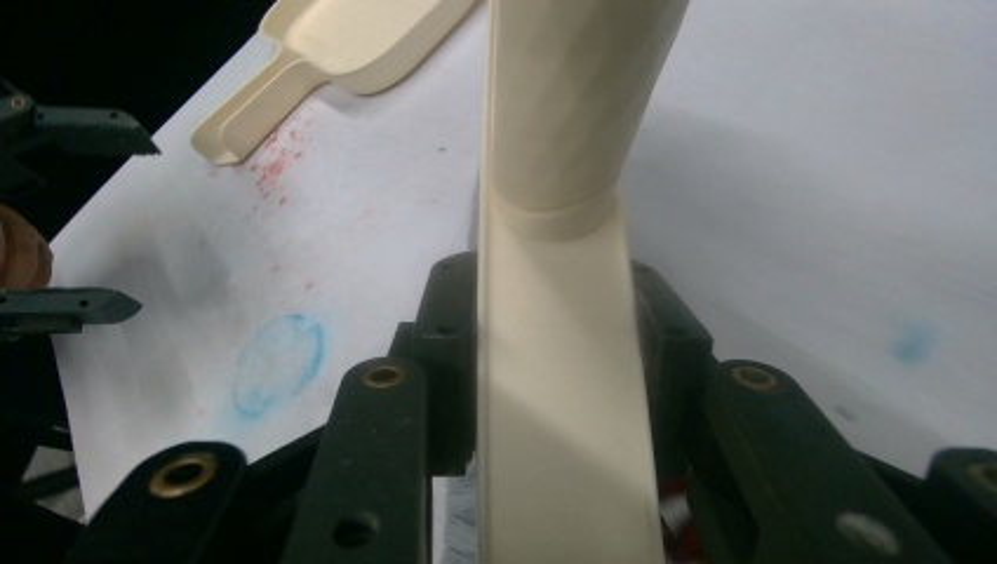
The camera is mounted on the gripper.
The physical length of the handle at x=241, y=123 comes to roughly 84 millimetres.
A gripper closing on the handle at x=241, y=123 needs an opening of about 29 millimetres.
From where the picture was taken, the handle at x=241, y=123 is about 299 millimetres away.
